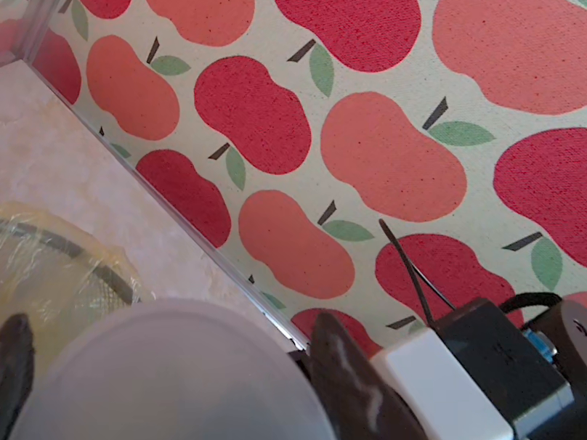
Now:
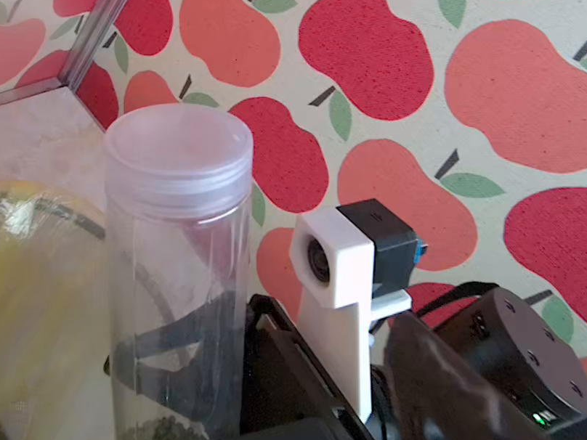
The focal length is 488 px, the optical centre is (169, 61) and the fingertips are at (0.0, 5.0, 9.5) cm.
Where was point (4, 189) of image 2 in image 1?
out of view
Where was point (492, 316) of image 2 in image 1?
[566, 347]
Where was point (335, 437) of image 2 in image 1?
out of view
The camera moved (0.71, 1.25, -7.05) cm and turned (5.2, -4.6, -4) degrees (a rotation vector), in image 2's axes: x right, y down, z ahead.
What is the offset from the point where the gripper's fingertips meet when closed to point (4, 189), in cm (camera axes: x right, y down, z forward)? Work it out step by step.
Match in image 1: out of view, so can't triangulate
Depth ≈ 33.4 cm
Right of the camera ≈ -11.3 cm
Down from the camera ≈ 8.2 cm
Offset = (right, down, depth) − fingertips = (-11.3, 8.2, 33.4) − (0.0, 5.0, 9.5) = (-11.3, 3.2, 23.9) cm
Between the fingers? no
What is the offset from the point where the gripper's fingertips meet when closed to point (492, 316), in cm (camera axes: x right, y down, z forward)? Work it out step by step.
Match in image 1: (566, 347)
Lens distortion: small
Without the rotation = (566, 347) rotated by (-5.2, 4.6, 4) degrees = (640, 468)
Parallax in y = 468 − 316 = 152 px
Pixels from centre = 468 − 61 = 407 px
Depth = (focal length × move down − pixels from centre × move ahead) / parallax = (488 × 1.25 − 407 × (-7.05)) / 152 = (610 − (-2869.35)) / 152 = 3479.35 / 152 = 22.9 cm
Right of the camera ≈ 15.2 cm
Down from the camera ≈ 11.2 cm
Offset = (right, down, depth) − fingertips = (15.2, 11.2, 22.9) − (0.0, 5.0, 9.5) = (15.2, 6.2, 13.4) cm
Between the fingers? no
